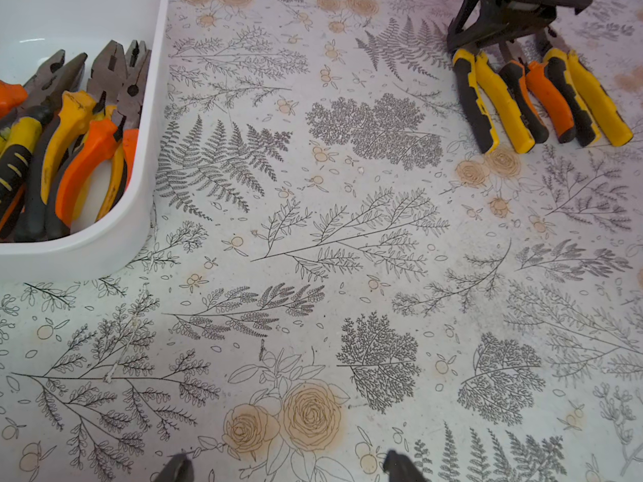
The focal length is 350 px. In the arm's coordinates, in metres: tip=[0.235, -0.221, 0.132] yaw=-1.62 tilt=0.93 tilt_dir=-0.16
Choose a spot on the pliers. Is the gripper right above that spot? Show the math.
Pliers: pixel (111, 140)
Where the gripper would land: (272, 458)
Gap right in the image ≈ -0.115 m
Gap up in the image ≈ 0.177 m
Image right, in the arm's axes = (cos(yaw), sin(yaw)) = (cos(-1.62), sin(-1.62)) = (-0.049, -0.999)
Image up, in the arm's axes = (-sin(yaw), cos(yaw)) = (0.999, -0.049)
Move = gap right * image right + gap up * image up = -0.115 * (-0.049, -0.999) + 0.177 * (0.999, -0.049) = (0.182, 0.106) m
New position = tip + move = (0.235, -0.221) + (0.182, 0.106) = (0.417, -0.115) m
Distance to move = sqrt(0.182^2 + 0.106^2) = 0.211 m
Lined up (within 0.02 m)? 0.211 >= 0.02, so no
